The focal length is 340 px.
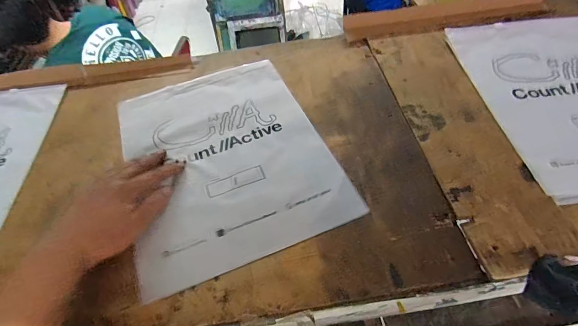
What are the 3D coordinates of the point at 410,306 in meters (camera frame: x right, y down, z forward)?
(0.119, 0.141, 0.331)

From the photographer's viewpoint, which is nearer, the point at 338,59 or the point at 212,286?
the point at 212,286

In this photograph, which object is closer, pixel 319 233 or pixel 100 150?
pixel 319 233

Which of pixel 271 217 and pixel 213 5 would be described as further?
pixel 213 5

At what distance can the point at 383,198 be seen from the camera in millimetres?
408

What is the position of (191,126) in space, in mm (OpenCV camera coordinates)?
(-148, -56, 514)

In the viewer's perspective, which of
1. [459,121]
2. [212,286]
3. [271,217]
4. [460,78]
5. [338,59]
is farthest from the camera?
[338,59]

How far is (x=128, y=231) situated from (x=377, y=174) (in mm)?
308

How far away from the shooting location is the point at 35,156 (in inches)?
19.73

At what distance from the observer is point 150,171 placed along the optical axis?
456mm

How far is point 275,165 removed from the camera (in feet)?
1.487

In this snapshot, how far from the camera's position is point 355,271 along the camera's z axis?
0.356 metres

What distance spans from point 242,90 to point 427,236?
35.5 cm

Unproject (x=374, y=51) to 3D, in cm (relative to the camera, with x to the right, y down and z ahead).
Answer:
(15.0, -19.5, 59.5)

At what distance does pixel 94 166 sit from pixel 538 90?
64.7cm

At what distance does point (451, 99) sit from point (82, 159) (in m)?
0.537

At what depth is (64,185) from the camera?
438 mm

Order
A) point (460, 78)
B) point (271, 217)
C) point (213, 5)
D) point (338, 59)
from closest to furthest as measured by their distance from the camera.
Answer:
point (271, 217) → point (460, 78) → point (338, 59) → point (213, 5)

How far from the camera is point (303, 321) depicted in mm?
329

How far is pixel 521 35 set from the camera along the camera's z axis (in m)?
0.564

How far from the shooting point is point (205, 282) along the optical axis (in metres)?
0.365

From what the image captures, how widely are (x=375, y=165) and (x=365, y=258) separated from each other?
5.05 inches

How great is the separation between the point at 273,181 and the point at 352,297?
0.170 m
